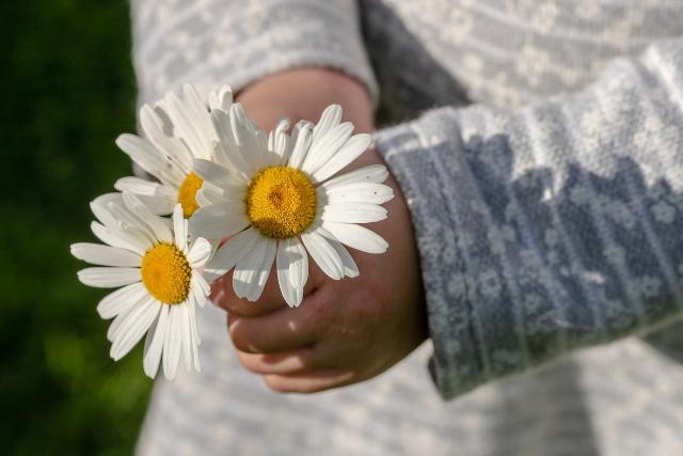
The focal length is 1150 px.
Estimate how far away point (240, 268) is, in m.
0.30
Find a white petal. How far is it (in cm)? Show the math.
Location: (165, 144)
Edges: (146, 105), (181, 181)
Span in the image = √((181 - 146)² + (181 - 105)²) = 84 px
Actual span ≈ 2.3 cm
Distance from the camera = focal length × actual span / span in the image = 1150 × 2.3 / 84 = 31.5 cm
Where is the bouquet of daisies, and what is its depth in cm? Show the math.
Location: (222, 217)
Edges: (88, 284), (369, 140)
Span in the image = √((369 - 88)² + (284 - 140)²) = 316 px
Actual span ≈ 8.2 cm
Distance from the camera = focal length × actual span / span in the image = 1150 × 8.2 / 316 = 29.8 cm
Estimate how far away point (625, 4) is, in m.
0.39
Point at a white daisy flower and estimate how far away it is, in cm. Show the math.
Location: (288, 202)
Edges: (190, 221), (388, 187)
Span in the image = √((388 - 190)² + (221 - 187)²) = 201 px
Actual span ≈ 5.2 cm
Distance from the camera = focal length × actual span / span in the image = 1150 × 5.2 / 201 = 29.8 cm
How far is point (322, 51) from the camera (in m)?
0.40
